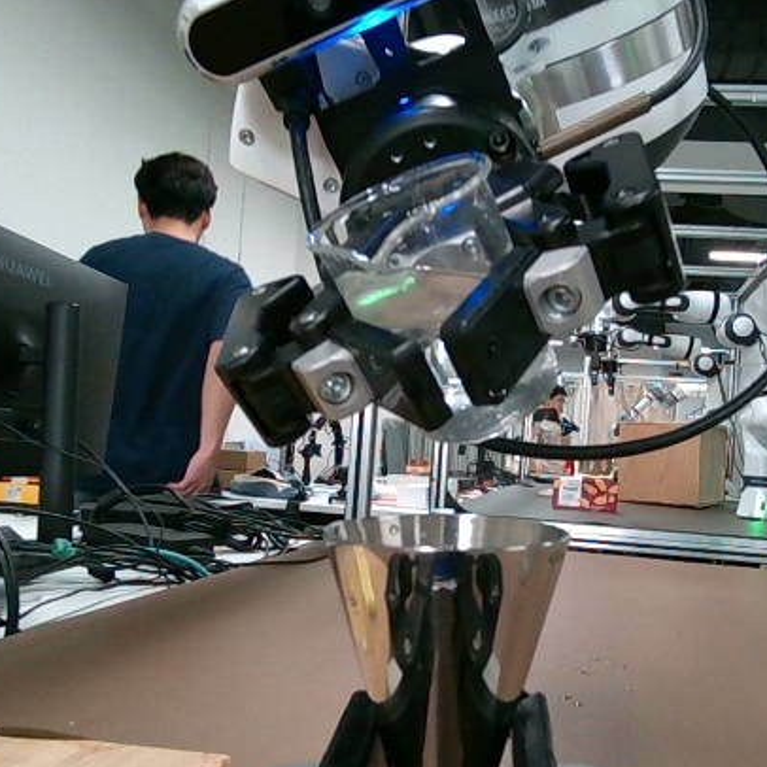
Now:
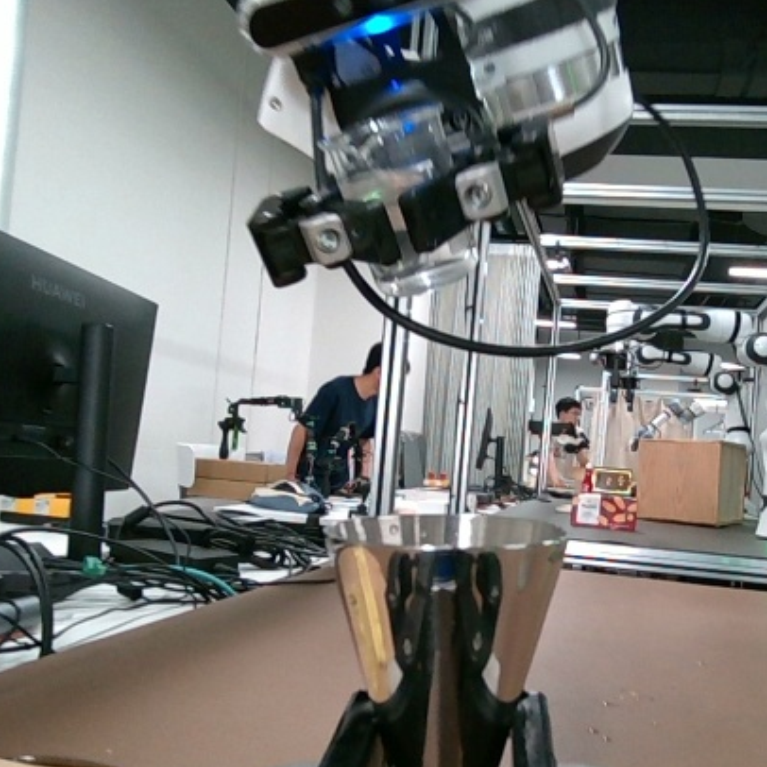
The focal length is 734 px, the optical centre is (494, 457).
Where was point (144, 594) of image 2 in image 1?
[116, 575]
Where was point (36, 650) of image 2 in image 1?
[1, 630]
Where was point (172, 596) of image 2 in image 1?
[145, 577]
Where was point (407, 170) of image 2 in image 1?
moved
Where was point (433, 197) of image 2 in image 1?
moved
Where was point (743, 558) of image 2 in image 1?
[723, 537]
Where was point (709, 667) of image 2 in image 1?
[685, 637]
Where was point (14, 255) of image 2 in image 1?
out of view
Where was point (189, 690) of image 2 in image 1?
[158, 665]
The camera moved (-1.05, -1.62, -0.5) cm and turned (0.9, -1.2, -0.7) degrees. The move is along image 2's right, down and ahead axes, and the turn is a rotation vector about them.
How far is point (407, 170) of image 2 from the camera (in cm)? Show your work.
Same point in image 1: it moved, so can't triangulate
Depth ≈ 34.3 cm
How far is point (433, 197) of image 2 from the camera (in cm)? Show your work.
Same point in image 1: it moved, so can't triangulate
Depth ≈ 34.7 cm
